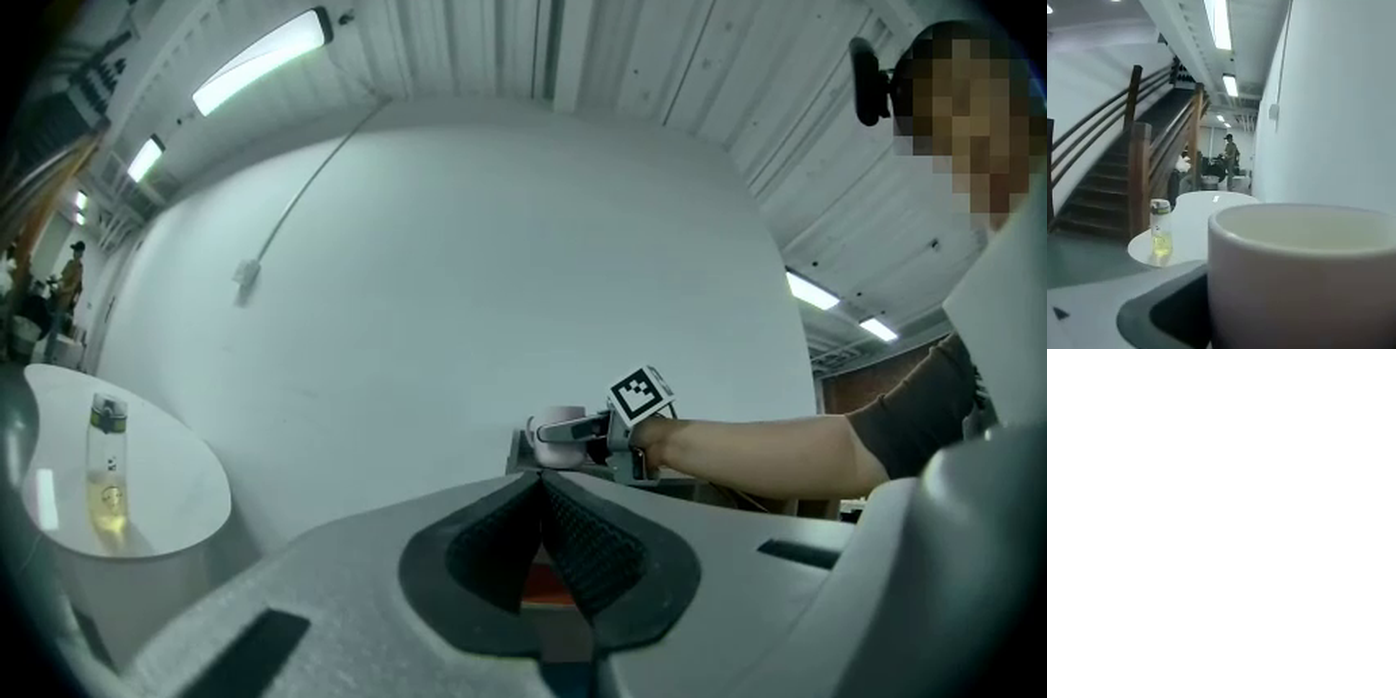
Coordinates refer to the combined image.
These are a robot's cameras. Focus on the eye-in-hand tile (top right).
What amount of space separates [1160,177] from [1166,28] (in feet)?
6.11

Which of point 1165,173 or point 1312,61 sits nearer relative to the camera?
point 1312,61

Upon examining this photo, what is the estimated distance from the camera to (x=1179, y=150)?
12.348 ft

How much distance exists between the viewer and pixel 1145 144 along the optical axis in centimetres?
216.6

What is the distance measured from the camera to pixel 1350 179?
9.86 inches

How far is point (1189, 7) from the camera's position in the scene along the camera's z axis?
1.99 metres

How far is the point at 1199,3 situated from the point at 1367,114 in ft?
8.05

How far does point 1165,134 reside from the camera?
2839 mm

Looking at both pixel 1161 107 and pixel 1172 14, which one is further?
pixel 1161 107

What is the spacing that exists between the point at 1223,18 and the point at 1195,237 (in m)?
1.71

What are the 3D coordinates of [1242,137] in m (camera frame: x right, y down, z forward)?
(0.553, -1.042, 5.777)

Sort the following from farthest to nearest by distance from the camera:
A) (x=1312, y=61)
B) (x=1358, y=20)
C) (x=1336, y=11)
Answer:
1. (x=1312, y=61)
2. (x=1336, y=11)
3. (x=1358, y=20)

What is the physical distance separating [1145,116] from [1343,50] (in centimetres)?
482.4

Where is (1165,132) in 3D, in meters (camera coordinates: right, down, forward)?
(-0.761, -0.551, 2.861)

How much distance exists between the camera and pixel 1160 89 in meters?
5.52

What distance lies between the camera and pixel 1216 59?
3.30 m

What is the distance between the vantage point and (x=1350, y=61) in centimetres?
25.7

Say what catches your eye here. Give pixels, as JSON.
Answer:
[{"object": "cup", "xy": [1316, 316]}]
